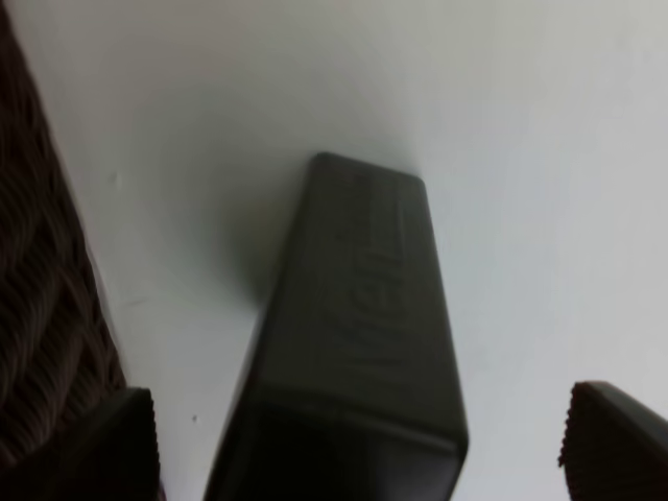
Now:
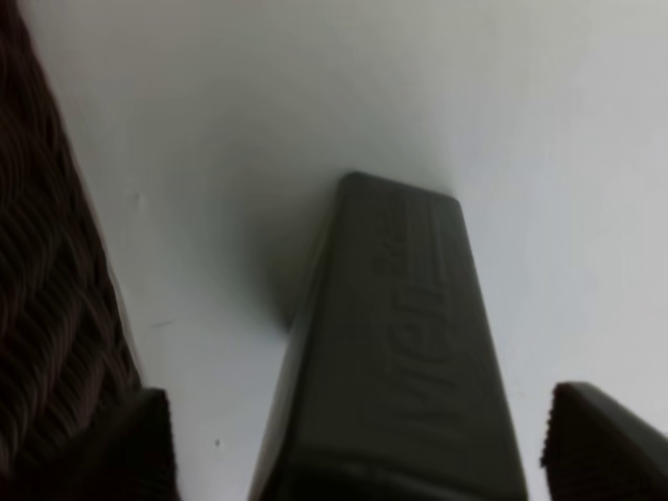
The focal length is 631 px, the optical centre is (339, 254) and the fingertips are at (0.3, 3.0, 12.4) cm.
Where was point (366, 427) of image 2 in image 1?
[322, 370]
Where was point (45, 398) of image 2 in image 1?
[25, 363]
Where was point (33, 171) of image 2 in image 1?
[13, 149]
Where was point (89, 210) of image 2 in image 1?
[67, 190]
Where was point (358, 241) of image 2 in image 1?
[323, 213]
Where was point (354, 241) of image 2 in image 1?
[319, 213]
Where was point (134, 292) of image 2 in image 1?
[111, 271]
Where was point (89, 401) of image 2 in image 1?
[68, 370]
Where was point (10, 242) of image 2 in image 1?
out of view
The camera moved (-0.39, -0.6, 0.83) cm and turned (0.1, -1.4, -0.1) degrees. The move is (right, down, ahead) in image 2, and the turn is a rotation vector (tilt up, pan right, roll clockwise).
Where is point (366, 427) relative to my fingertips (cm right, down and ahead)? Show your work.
Match in image 1: (322, 370)
Lens distortion: small
Without the rotation = (322, 370) rotated by (-0.1, 1.4, 0.1) degrees = (337, 371)
Parallax in y = 371 − 427 = -56 px
Pixels from centre = 371 − 254 = 117 px
Depth = (focal length × move down − pixels from centre × move ahead) / parallax = (631 × (-0.6) − 117 × 0.83) / (-56) = (-378.6 − 97.11) / (-56) = -475.71 / (-56) = 8.5 cm
Right of the camera = (x − centre x) × depth / focal length = (366 − 339) × 8.5 / 631 = 0.4 cm
Down from the camera = (y − centre y) × depth / focal length = (427 − 254) × 8.5 / 631 = 2.3 cm
Offset = (right, down, depth) − fingertips = (0.4, 2.3, 8.5) − (0.3, 3.0, 12.4) = (0.1, -0.7, -3.9) cm
If I closed now, would that point be between the fingertips? no
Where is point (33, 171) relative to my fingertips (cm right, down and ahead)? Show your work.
Match in image 1: (13, 149)
Lens distortion: small
Without the rotation = (13, 149) rotated by (-0.1, 1.4, 0.1) degrees = (33, 151)
Parallax in y = 151 − 171 = -20 px
Pixels from centre = 151 − 254 = -103 px
Depth = (focal length × move down − pixels from centre × move ahead) / parallax = (631 × (-0.6) − (-103) × 0.83) / (-20) = (-378.6 − (-85.49)) / (-20) = -293.11 / (-20) = 14.7 cm
Right of the camera = (x − centre x) × depth / focal length = (33 − 339) × 14.7 / 631 = -7.1 cm
Down from the camera = (y − centre y) × depth / focal length = (171 − 254) × 14.7 / 631 = -1.9 cm
Offset = (right, down, depth) − fingertips = (-7.1, -1.9, 14.7) − (0.3, 3.0, 12.4) = (-7.4, -4.9, 2.3) cm
If I closed now, would that point be between the fingertips? no
